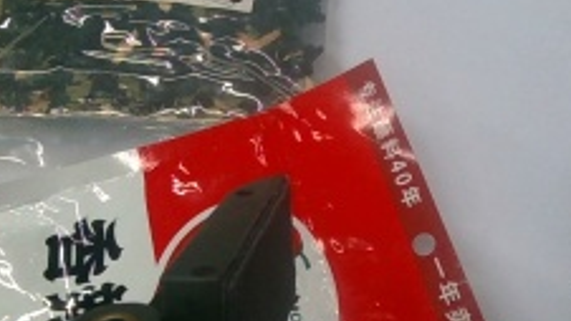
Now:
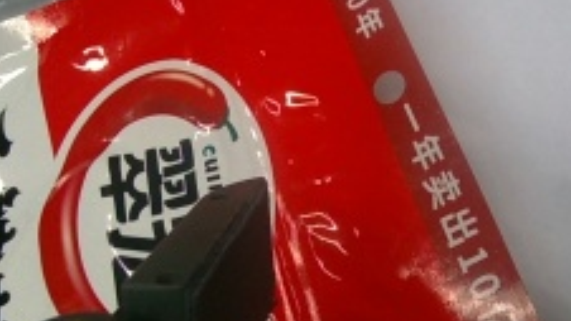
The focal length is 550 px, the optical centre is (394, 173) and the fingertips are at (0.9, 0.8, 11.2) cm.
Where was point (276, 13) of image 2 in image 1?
[341, 178]
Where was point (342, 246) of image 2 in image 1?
out of view
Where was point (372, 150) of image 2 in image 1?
[410, 287]
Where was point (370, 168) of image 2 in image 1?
[408, 300]
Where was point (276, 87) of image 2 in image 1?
[340, 233]
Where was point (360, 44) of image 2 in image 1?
[403, 210]
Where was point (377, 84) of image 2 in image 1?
[415, 241]
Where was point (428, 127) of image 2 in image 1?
[450, 276]
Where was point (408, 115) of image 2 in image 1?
[436, 265]
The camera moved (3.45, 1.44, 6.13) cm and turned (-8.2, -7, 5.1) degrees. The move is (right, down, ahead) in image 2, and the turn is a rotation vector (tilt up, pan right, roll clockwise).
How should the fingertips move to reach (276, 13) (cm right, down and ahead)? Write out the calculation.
Same point in image 1: (341, 178)
Lens distortion: small
With the camera's turn undone = (341, 178) rotated by (8.2, 7, -5.1) degrees = (405, 101)
Shift in x = 405 − 276 = 129 px
Pixels from centre = 405 − 394 = 11 px
Depth = (focal length × move right − pixels from centre × move ahead) ÷ shift = (550 × 3.45 − 11 × 6.13) ÷ 129 = (1897.5 − 67.43) ÷ 129 = 1830.07 ÷ 129 = 14.2 cm
Right of the camera = (x − centre x) × depth ÷ focal length = (276 − 394) × 14.2 ÷ 550 = -3.0 cm
Down from the camera = (y − centre y) × depth ÷ focal length = (13 − 173) × 14.2 ÷ 550 = -4.1 cm
Offset = (right, down, depth) − fingertips = (-3.0, -4.1, 14.2) − (0.9, 0.8, 11.2) = (-3.9, -4.9, 3.0) cm
If I closed now, would that point be between the fingertips? no
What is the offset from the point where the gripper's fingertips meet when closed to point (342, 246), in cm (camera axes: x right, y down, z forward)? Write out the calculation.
Same point in image 1: out of view, so can't triangulate
Depth by eye ≈ 12.3 cm
Right of the camera = (x − centre x) × depth ÷ focal length = (342 − 394) × 12.3 ÷ 550 = -1.2 cm
Down from the camera = (y − centre y) × depth ÷ focal length = (246 − 173) × 12.3 ÷ 550 = 1.6 cm
Offset = (right, down, depth) − fingertips = (-1.2, 1.6, 12.3) − (0.9, 0.8, 11.2) = (-2.1, 0.8, 1.1) cm
If I closed now, would that point be between the fingertips? maybe
